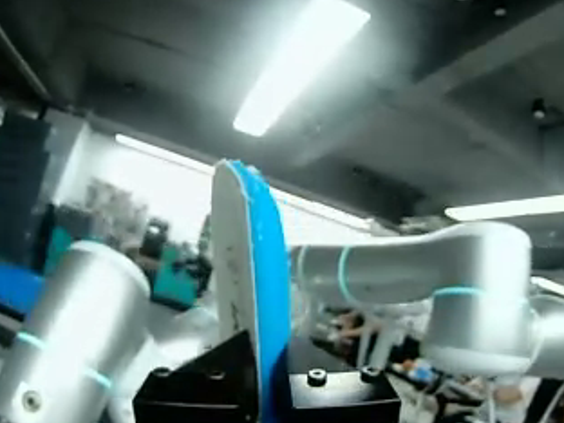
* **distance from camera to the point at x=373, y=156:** 400.2 cm.
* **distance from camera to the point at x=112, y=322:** 30.5 cm.
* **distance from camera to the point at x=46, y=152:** 186.7 cm.
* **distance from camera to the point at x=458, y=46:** 196.3 cm.
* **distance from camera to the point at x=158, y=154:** 426.8 cm.
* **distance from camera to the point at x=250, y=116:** 292.9 cm.
